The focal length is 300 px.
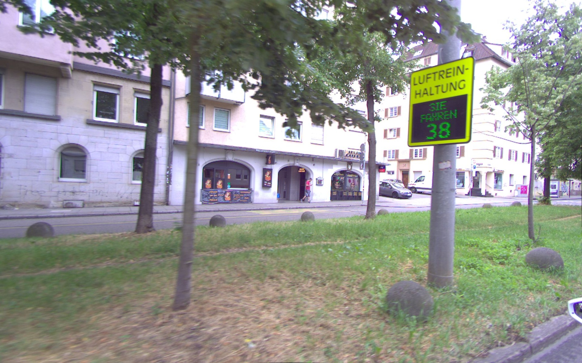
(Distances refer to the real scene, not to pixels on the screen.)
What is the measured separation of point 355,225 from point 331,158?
15144 mm

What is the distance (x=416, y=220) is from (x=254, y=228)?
4883mm

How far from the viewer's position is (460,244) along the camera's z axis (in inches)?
234

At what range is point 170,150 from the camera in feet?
54.6

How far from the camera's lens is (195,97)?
2924 mm

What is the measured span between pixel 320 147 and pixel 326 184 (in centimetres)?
279

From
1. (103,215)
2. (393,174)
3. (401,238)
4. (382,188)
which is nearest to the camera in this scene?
(401,238)

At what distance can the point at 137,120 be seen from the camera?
16.1m

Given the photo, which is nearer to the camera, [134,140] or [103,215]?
[103,215]

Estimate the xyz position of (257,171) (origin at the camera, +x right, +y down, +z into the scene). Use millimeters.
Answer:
(-2343, -781, 19519)

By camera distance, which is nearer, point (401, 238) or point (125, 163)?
point (401, 238)

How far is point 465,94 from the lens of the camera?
359 cm

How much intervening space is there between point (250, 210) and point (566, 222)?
1169cm

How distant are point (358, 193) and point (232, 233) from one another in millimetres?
19196

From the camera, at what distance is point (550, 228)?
8127mm

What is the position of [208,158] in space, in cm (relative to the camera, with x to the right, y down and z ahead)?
(-509, -148, 1794)

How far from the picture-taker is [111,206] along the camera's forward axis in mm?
14213

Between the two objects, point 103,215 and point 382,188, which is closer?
point 103,215

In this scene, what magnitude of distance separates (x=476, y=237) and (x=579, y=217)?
7754mm

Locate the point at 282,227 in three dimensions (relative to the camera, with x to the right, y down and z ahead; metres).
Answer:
(-0.28, 1.06, 7.53)

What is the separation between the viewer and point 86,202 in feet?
48.6

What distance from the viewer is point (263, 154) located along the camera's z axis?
775 inches

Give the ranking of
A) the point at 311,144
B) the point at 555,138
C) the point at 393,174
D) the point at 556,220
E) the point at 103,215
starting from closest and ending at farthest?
the point at 556,220 < the point at 103,215 < the point at 555,138 < the point at 311,144 < the point at 393,174
